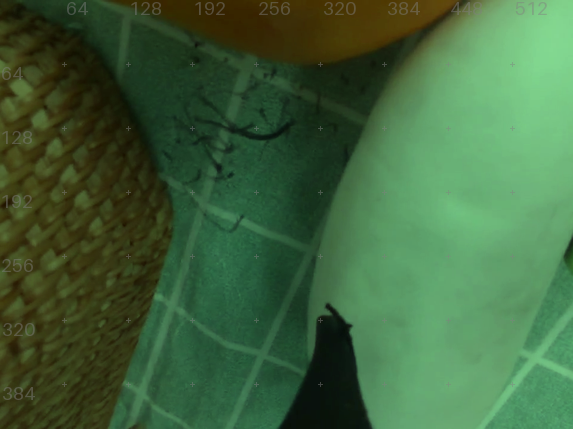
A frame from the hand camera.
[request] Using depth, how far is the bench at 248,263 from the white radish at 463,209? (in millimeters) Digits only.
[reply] 95
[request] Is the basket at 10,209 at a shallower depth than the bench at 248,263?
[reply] yep
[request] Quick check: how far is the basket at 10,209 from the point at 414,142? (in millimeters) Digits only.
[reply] 94
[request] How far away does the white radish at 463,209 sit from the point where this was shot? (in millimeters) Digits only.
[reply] 114
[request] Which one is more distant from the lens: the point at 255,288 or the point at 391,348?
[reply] point at 255,288
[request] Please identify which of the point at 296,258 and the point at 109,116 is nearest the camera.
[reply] point at 109,116
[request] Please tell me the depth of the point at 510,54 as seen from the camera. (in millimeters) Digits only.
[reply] 107
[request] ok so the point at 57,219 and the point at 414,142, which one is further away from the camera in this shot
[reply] point at 57,219
